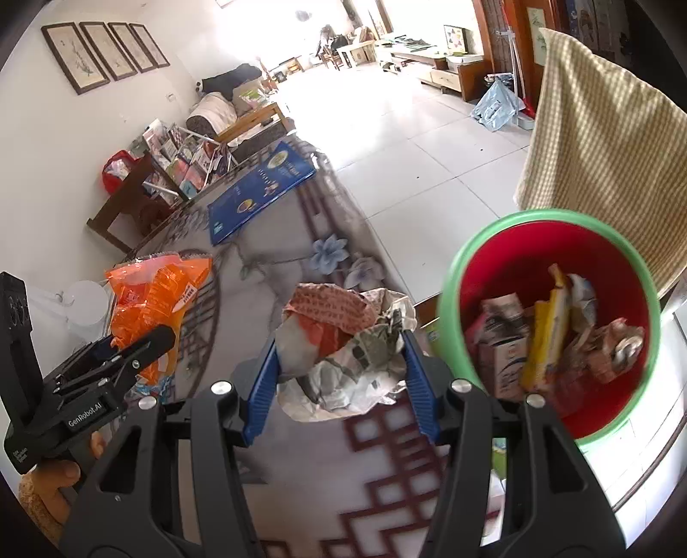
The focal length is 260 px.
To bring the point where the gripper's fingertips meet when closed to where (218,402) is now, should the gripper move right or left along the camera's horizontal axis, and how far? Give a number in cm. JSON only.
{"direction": "left", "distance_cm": 3.9}

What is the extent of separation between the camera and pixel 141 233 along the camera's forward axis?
0.94 meters

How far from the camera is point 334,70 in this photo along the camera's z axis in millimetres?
3762

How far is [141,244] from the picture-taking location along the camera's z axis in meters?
0.72

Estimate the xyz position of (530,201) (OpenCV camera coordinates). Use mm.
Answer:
(385, -139, 427)

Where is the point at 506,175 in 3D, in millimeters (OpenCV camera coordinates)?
(941, -537, 1237)

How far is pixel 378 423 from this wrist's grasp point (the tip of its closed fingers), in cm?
14.6

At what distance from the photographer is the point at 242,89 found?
8.216ft

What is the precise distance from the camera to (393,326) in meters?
0.11

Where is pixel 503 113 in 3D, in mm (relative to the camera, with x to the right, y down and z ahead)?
(1188, -1149, 1429)

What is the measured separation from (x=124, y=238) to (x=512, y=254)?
49.70 inches

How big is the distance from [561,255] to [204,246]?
2.031 feet

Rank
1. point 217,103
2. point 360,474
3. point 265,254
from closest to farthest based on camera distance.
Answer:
1. point 360,474
2. point 265,254
3. point 217,103

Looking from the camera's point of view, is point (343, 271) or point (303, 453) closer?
point (303, 453)

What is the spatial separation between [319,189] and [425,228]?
0.92 meters

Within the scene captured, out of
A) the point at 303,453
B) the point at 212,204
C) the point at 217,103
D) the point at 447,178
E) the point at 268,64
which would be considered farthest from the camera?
the point at 268,64

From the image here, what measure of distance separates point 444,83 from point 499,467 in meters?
2.75

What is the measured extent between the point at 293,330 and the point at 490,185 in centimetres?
149.7

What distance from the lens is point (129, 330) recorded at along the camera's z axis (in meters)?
0.14

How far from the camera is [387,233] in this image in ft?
4.32

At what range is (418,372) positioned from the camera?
8.8cm

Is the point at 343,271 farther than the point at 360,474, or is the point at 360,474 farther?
the point at 343,271

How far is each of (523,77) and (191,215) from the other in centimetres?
213.6

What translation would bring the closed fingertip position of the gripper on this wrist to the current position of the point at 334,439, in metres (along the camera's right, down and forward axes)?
(-0.008, 0.133, 0.095)

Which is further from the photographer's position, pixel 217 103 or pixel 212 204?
pixel 217 103

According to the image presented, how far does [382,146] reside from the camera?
70.57 inches

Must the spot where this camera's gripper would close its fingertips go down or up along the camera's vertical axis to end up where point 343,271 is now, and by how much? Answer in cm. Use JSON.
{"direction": "up", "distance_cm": 3.3}
